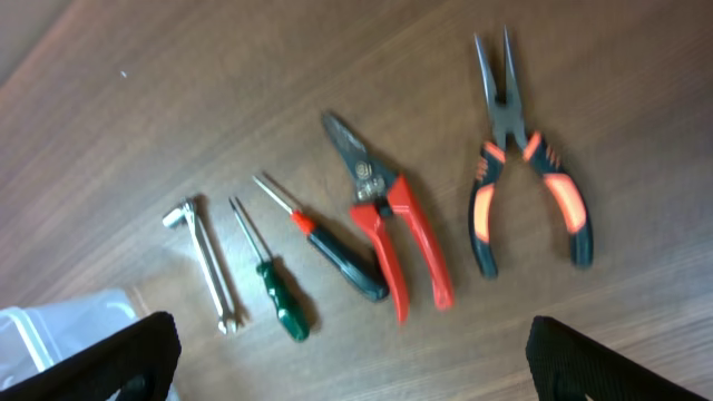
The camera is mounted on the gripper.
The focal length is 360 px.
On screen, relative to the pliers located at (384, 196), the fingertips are lower.
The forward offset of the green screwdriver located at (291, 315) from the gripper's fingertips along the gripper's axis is 15.7 cm.
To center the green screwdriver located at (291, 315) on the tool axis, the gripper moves 5.2 cm to the left and 13.8 cm down.
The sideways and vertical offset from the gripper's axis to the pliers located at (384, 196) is 2.2 cm to the right and 3.8 cm down.
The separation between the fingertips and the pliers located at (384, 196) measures 17.9 cm.
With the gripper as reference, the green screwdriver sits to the left.
